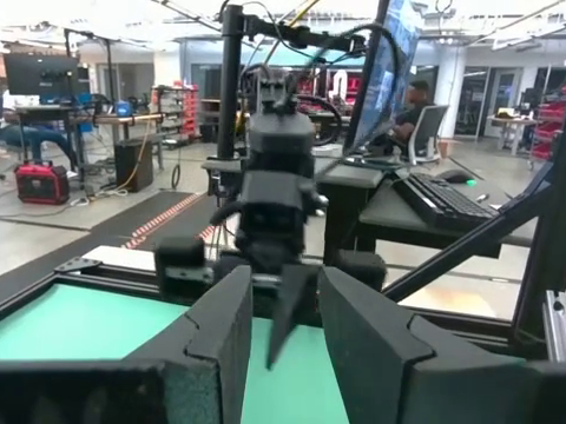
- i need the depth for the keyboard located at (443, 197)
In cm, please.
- The depth is 100.0 cm.
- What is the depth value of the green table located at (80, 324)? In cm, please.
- I'd estimate 55.5 cm.
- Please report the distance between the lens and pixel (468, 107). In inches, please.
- It's 218.3 in away.
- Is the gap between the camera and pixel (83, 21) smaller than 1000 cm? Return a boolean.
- True
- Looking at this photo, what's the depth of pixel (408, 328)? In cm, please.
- Pixel (408, 328) sits about 7.1 cm away.
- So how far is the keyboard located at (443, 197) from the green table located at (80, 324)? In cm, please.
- I'd say 86.6 cm.
